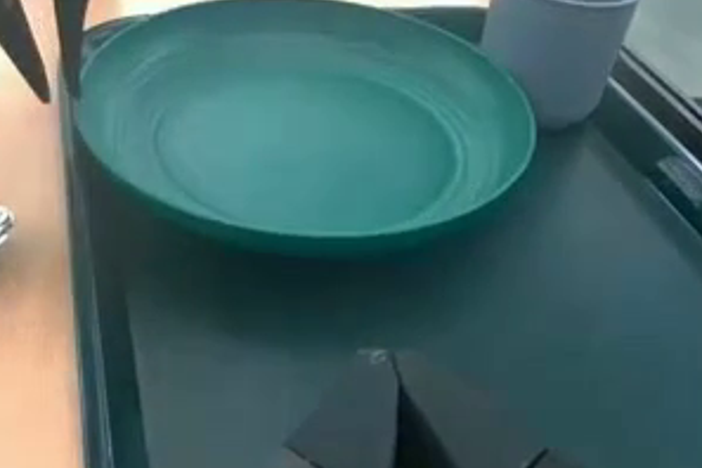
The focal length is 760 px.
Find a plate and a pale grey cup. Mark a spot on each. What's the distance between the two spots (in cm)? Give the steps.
Plate: at (310, 126), depth ≈ 45.8 cm
Pale grey cup: at (563, 5), depth ≈ 43.8 cm
Offset across the image ≈ 16.2 cm
Depth offset = 45.8 − 43.8 = 2.0 cm
Total distance = √(offset across the image² + depth offset²) = √(16.2² + 2.0²) = 16.3 cm
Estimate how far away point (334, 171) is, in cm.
42.7
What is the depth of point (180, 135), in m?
0.44
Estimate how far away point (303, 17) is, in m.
0.51
